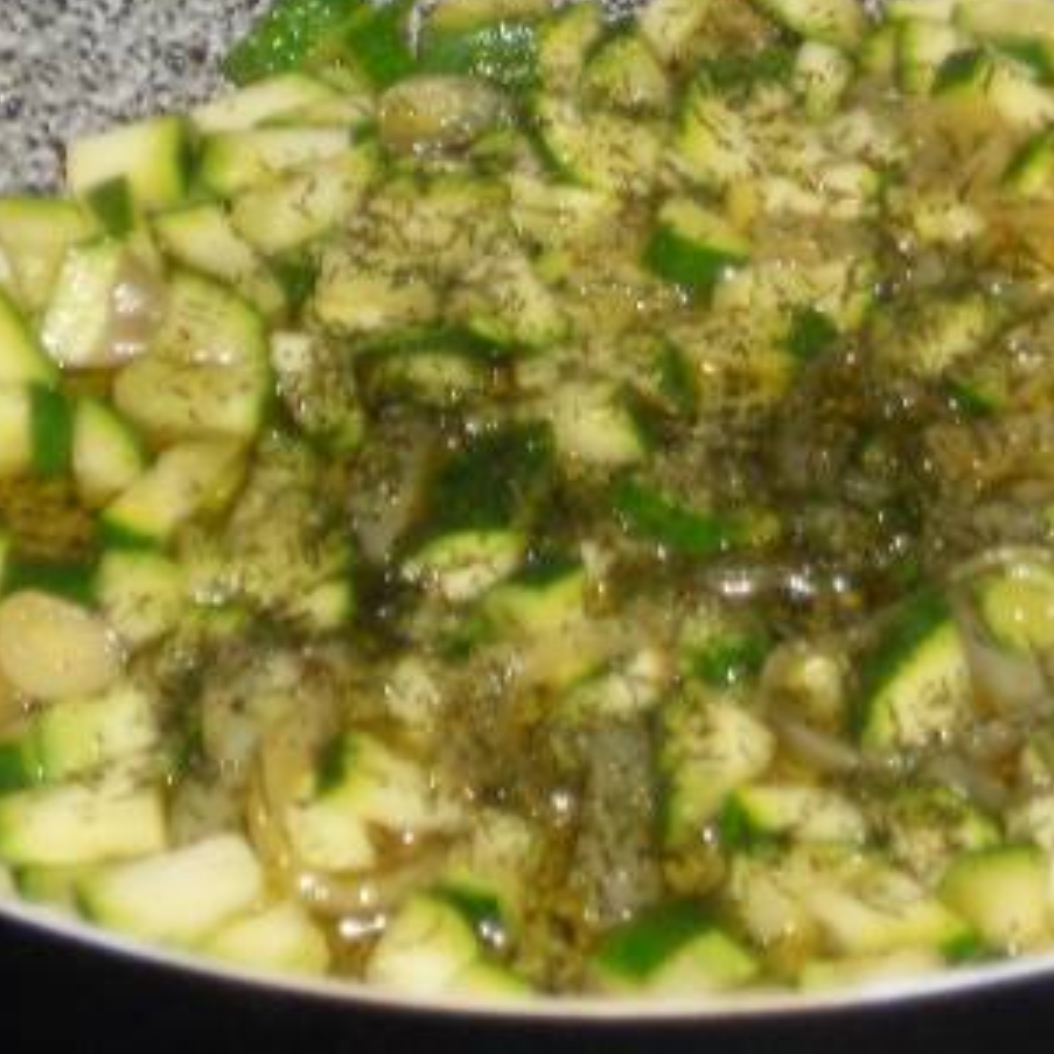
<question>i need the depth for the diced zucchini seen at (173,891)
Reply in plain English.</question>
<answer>Seen from the camera, the diced zucchini seen at (173,891) lies at a depth of 48.4 centimetres.</answer>
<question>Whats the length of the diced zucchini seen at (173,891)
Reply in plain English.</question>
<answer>The maximum extent of the diced zucchini seen at (173,891) is roughly 2.0 centimetres.</answer>
